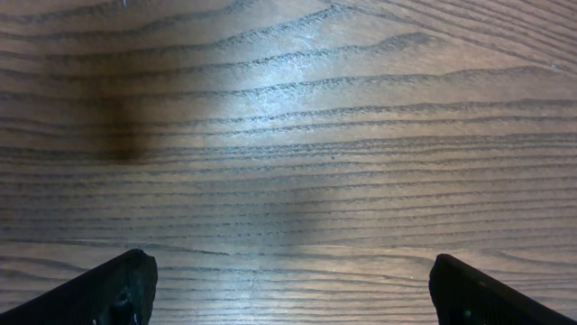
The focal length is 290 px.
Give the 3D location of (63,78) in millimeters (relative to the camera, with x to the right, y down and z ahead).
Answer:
(-88, -33, 112)

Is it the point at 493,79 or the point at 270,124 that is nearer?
the point at 270,124

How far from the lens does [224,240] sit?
0.146 meters

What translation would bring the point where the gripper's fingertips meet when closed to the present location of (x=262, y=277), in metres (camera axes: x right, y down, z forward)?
(-0.013, 0.027, 0.061)

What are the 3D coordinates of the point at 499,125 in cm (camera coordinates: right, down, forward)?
(12.6, -2.3, 17.5)

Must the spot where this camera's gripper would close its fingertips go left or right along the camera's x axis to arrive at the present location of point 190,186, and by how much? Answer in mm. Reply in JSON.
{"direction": "left", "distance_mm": 45}

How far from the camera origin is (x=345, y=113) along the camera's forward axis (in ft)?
0.482

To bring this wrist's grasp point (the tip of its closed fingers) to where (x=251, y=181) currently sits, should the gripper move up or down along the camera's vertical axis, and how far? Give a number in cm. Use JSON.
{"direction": "up", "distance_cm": 2.5}

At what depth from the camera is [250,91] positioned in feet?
0.434

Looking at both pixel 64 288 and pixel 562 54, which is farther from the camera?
pixel 562 54

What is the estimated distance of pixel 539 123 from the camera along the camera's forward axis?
0.183m

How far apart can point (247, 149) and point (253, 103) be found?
21mm

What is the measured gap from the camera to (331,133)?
5.80 inches

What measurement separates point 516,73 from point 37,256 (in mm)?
262

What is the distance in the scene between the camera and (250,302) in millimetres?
158

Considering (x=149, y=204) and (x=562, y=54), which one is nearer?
(x=149, y=204)

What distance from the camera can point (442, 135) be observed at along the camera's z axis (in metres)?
0.166

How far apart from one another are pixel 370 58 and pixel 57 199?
154 mm

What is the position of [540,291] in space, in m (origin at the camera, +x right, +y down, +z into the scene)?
(0.194, 0.099, 0.225)

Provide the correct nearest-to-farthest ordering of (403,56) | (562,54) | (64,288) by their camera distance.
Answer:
(64,288) → (403,56) → (562,54)

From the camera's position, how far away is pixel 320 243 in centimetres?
16.1

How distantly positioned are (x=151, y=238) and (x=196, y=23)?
97 mm

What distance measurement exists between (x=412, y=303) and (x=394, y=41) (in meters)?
0.162

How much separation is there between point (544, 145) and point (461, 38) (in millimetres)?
100

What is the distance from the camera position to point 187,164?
13.2 centimetres

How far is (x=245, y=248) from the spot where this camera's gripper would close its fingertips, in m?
0.059

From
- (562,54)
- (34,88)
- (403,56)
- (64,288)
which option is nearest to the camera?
(64,288)
